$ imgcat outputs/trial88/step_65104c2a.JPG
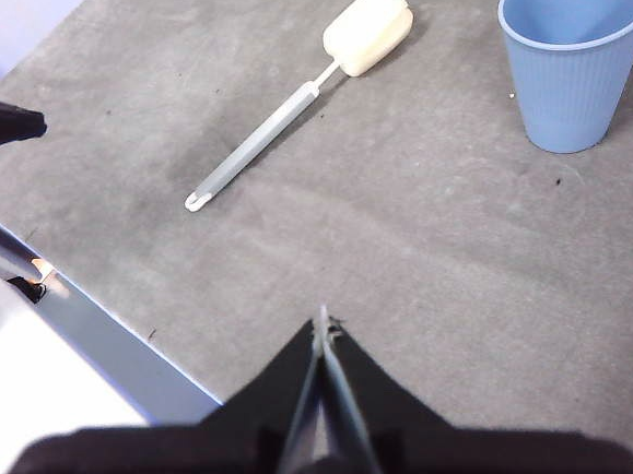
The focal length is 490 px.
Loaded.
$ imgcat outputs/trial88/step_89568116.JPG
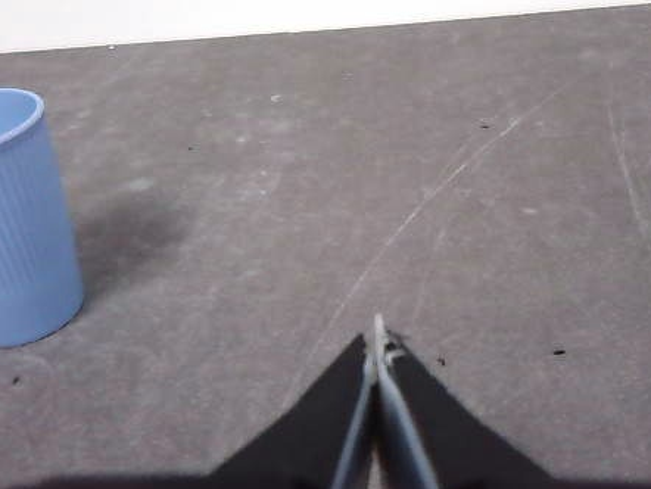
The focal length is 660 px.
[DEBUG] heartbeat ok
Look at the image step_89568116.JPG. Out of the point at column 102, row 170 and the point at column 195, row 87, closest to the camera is the point at column 102, row 170.
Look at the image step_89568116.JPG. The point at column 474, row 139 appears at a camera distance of 0.466 metres.
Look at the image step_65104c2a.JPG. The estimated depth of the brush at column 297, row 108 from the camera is 0.457 metres.
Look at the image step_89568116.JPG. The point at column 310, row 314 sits 0.330 metres from the camera.
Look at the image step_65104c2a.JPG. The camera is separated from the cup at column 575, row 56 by 0.269 metres.
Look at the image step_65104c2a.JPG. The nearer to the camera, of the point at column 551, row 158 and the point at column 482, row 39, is the point at column 551, row 158.
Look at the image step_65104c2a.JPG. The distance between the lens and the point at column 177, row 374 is 0.380 metres.
